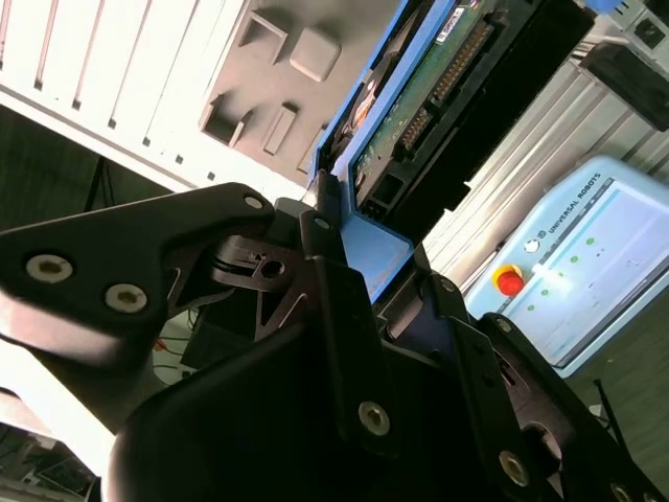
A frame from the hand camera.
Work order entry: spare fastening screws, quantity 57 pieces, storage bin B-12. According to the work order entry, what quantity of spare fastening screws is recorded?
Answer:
57 pieces
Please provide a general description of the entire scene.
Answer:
A black mechanical gripper with visible screws occupies the foreground, near a blue holder that contains electronic hardware with a green circuit board. A grooved metal work surface lies beyond it, with a gray molded tray on one side. A light blue Universal Robots control pendant with a screen and a red button is on the other side.
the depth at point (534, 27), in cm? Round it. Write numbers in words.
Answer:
eleven centimetres
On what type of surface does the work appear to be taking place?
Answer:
The work appears to be taking place on a grooved, light-colored metal surface.
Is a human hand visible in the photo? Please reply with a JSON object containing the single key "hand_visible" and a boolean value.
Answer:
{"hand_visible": false}
